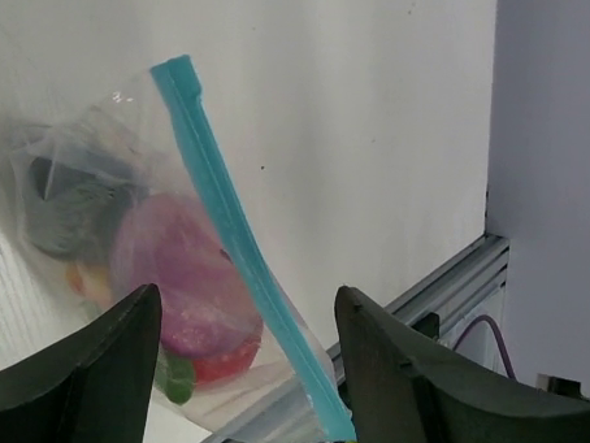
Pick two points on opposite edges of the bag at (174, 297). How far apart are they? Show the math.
Real span ≈ 19.5 cm
Opposite edges: (87, 111), (240, 439)
Apparent span = √((240 − 87)² + (439 − 111)²) = 362 px
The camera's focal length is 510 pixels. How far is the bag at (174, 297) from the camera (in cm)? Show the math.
Distance from the camera = focal length × real span ÷ apparent span = 510 × 19.5 ÷ 362 = 27.5 cm
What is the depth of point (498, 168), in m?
0.718
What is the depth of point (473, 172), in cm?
62.7
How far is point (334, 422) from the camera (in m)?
0.217
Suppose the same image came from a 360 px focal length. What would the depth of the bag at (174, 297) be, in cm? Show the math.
Distance from the camera = focal length × real span ÷ apparent span = 360 × 19.5 ÷ 362 = 19.4 cm
